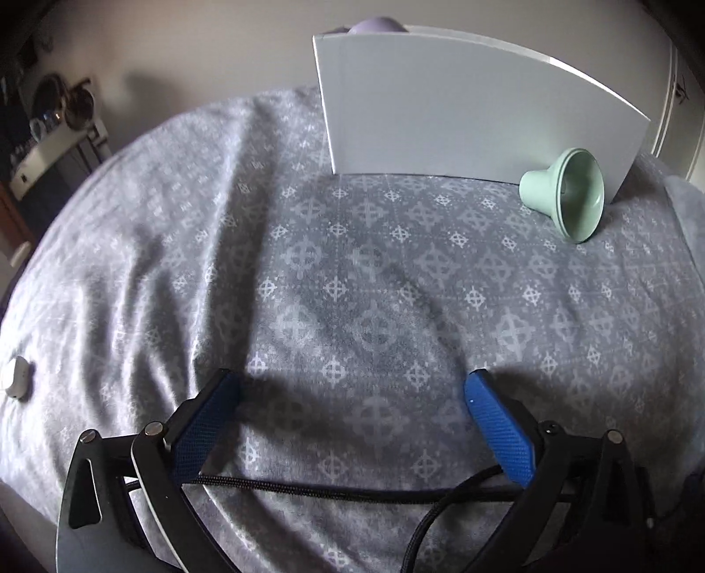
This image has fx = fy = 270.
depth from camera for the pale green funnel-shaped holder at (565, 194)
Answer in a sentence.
Seen from the camera, the pale green funnel-shaped holder at (565, 194) lies at a depth of 0.143m.
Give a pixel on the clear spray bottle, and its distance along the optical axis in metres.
There isn't a clear spray bottle in this view.
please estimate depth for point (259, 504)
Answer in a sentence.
From the look of it, point (259, 504) is 0.076m from the camera.
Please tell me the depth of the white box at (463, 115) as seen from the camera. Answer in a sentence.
The camera sees the white box at (463, 115) at a depth of 0.134m.
